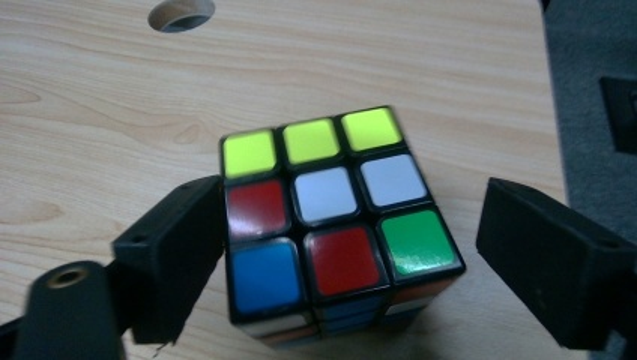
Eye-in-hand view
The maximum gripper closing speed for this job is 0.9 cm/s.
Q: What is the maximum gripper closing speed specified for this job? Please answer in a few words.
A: 0.9 cm/s
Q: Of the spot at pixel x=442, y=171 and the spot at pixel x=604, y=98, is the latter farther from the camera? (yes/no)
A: yes
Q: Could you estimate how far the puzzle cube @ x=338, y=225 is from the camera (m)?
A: approx. 0.078m
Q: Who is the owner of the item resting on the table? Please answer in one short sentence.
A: The photo does not make it possible to tell who owns it.
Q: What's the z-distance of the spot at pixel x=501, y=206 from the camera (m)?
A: approx. 0.088m
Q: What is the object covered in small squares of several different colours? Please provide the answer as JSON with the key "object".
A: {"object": "puzzle cube"}
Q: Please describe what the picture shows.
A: The picture shows a scrambled puzzle cube on a light wood-grain table, positioned between the two black fingers of a gripper.
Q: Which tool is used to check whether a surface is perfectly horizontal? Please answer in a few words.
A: A spirit level
